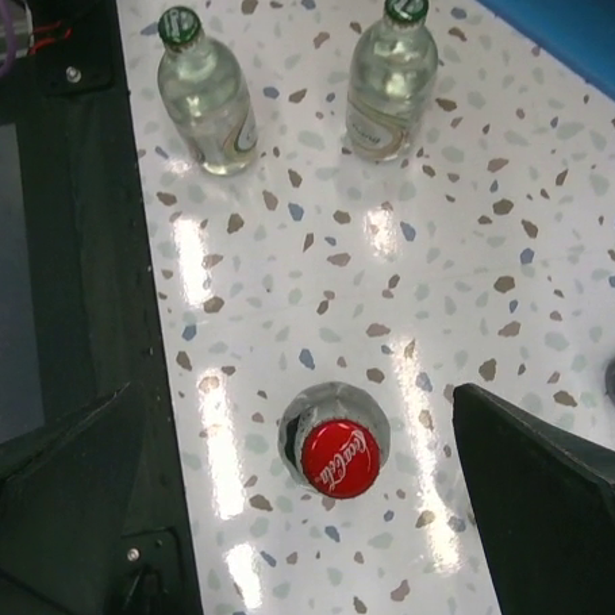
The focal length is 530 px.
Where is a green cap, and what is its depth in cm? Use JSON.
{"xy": [179, 26], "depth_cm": 33.0}
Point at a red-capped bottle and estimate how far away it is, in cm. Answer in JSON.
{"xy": [335, 431], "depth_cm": 18.0}
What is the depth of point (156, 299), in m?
0.480
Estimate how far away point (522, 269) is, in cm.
47.0
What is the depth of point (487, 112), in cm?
49.1
